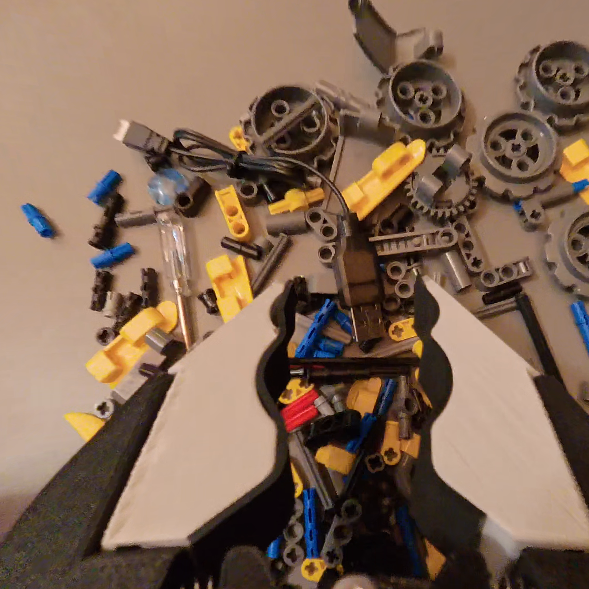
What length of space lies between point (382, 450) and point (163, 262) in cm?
11.2

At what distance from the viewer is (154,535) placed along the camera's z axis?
0.210ft

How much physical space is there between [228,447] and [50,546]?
0.092 feet

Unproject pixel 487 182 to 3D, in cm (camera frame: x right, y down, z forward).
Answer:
(7.9, -4.5, 16.6)

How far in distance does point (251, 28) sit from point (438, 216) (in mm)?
124

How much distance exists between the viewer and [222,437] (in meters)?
0.080

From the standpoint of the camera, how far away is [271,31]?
0.680ft

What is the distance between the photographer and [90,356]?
180 millimetres

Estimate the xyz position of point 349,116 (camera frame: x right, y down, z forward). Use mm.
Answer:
(23, -66, 165)

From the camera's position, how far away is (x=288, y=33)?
20.6cm

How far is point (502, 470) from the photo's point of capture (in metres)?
0.066

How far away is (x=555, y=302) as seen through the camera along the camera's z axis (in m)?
0.160

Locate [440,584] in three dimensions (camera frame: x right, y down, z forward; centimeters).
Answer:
(2.0, 3.9, 5.1)

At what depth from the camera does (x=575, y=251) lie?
159 mm

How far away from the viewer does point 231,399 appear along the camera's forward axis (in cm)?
8.9
